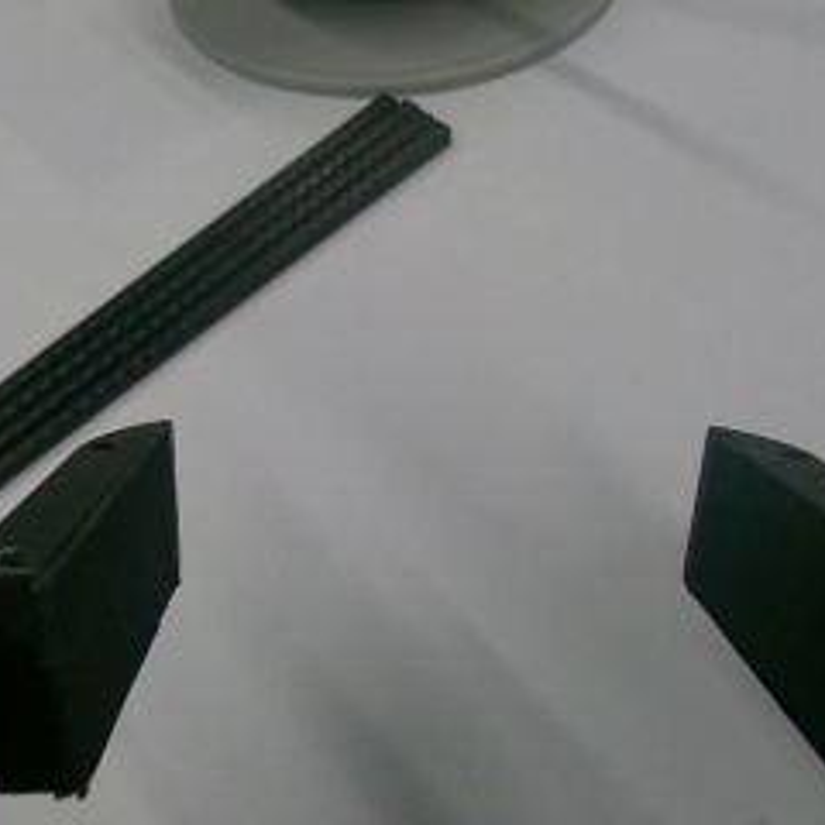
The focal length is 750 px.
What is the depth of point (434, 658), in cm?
13.8
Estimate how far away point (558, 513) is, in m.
0.151
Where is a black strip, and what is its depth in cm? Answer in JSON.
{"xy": [80, 366], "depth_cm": 17.6}
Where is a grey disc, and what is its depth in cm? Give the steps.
Position in the image: (390, 46)
Edges: (197, 48), (558, 48)
Span in pixels = 558 - 197 = 361 px
Real span: about 11.4 cm
Distance = focal length * real span / span in pixels = 750 * 11.4 / 361 = 23.7 cm
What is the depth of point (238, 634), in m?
0.144
